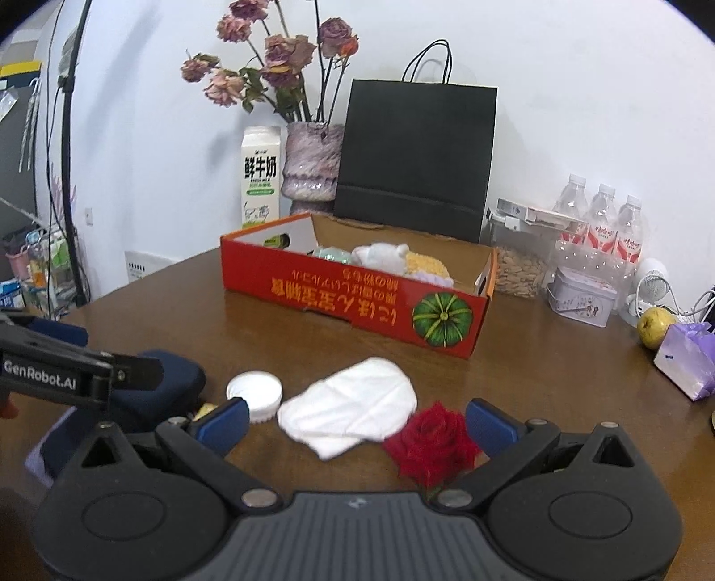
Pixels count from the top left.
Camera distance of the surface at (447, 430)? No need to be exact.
182 millimetres

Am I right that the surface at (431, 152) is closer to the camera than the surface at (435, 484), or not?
no

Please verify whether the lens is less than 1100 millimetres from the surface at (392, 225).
yes

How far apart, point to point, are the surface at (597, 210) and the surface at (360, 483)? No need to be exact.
577 millimetres

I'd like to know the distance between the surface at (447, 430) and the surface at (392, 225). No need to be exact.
405 millimetres

